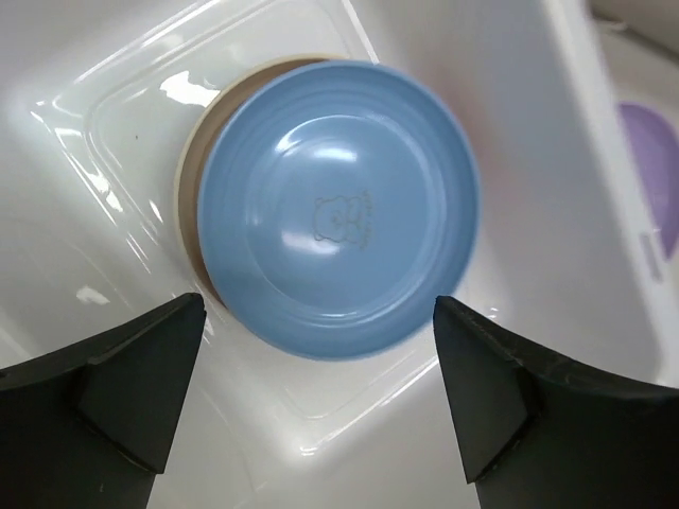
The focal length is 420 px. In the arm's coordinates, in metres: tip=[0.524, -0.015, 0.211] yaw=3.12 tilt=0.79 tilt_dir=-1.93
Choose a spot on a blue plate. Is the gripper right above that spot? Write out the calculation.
Blue plate: pixel (337, 198)
Spot straight below the gripper: (259, 255)
Gap right in the image ≈ 0.053 m
Gap up in the image ≈ 0.037 m
Image right, in the arm's axes = (cos(yaw), sin(yaw)) = (cos(3.12), sin(3.12)) = (-1.000, 0.022)
Image up, in the arm's axes = (-sin(yaw), cos(yaw)) = (-0.022, -1.000)
Move = gap right × image right + gap up × image up = 0.053 × (-1.000, 0.022) + 0.037 × (-0.022, -1.000) = (-0.054, -0.036) m
Goal = tip + move = (0.524, -0.015) + (-0.054, -0.036) = (0.470, -0.051) m
Distance to move = √((-0.054)² + (-0.036)²) = 0.065 m
Lined up (within 0.02 m)? 0.065 ≥ 0.02, so no
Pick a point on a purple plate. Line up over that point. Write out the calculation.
Purple plate: pixel (651, 135)
Spot straight below the gripper: (259, 255)
Gap right in the image ≈ 0.403 m
Gap up in the image ≈ 0.102 m
Image right, in the arm's axes = (cos(yaw), sin(yaw)) = (cos(3.12), sin(3.12)) = (-1.000, 0.022)
Image up, in the arm's axes = (-sin(yaw), cos(yaw)) = (-0.022, -1.000)
Move = gap right × image right + gap up × image up = 0.403 × (-1.000, 0.022) + 0.102 × (-0.022, -1.000) = (-0.405, -0.093) m
Goal = tip + move = (0.524, -0.015) + (-0.405, -0.093) = (0.119, -0.108) m
Distance to move = √((-0.405)² + (-0.093)²) = 0.416 m
Lined up before the move (within 0.02 m)? 0.416 ≥ 0.02, so no
